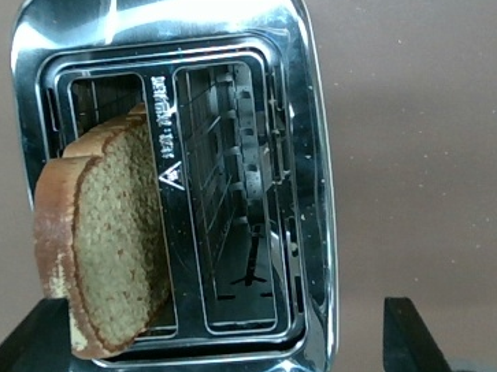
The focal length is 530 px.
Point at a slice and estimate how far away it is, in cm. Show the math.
Position in the image: (115, 233)
Edges: (85, 132), (114, 355)
Span in the image = sqrt((114 - 85)**2 + (355 - 132)**2) = 225 px
Actual span ~ 10.5 cm
Distance = focal length * actual span / span in the image = 530 * 10.5 / 225 = 24.7 cm
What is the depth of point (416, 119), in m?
0.436
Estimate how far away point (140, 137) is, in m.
0.288
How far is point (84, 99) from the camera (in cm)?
27.1
